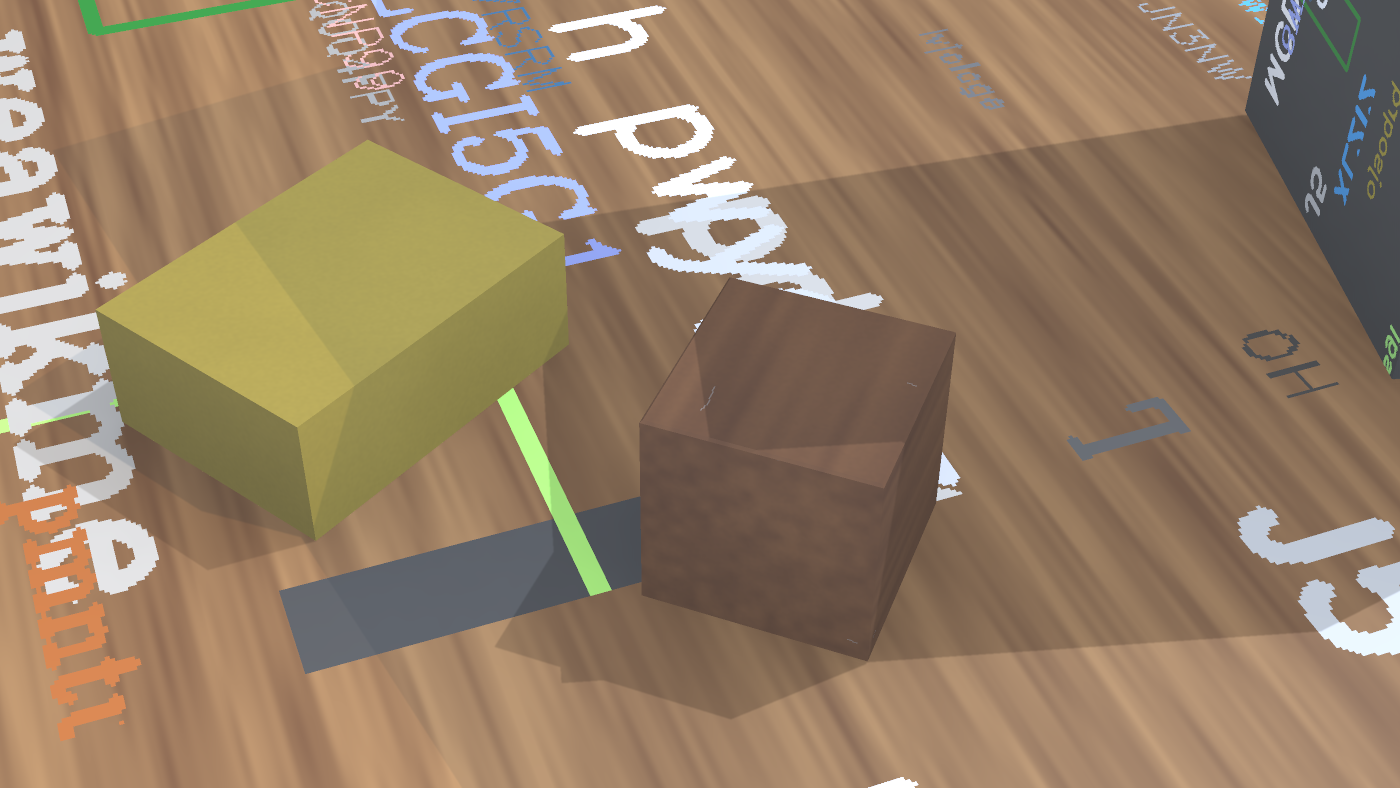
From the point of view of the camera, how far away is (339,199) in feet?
0.958

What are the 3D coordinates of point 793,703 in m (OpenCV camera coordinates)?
(0.011, 0.038, 0.248)

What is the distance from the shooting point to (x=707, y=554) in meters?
0.251

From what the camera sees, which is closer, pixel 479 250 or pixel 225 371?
pixel 225 371

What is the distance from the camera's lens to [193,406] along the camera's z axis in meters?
0.269

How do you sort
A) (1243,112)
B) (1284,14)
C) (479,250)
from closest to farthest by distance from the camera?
(479,250) < (1284,14) < (1243,112)

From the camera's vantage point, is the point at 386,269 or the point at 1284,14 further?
the point at 1284,14

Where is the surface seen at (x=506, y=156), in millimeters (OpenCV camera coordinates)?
(-32, -40, 336)

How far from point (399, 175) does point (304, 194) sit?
0.014 metres

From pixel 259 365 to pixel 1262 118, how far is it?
0.575 feet

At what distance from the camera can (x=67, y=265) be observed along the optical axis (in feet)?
1.026

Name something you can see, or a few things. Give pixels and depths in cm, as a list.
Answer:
- block (337, 333): 26.9 cm

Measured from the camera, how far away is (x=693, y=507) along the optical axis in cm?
24.7

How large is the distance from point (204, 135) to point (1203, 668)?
0.616ft

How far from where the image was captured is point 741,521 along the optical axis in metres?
0.245

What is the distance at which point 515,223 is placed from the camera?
0.288 meters

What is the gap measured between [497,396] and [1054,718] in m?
0.093

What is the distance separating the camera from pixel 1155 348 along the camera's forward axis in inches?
11.81
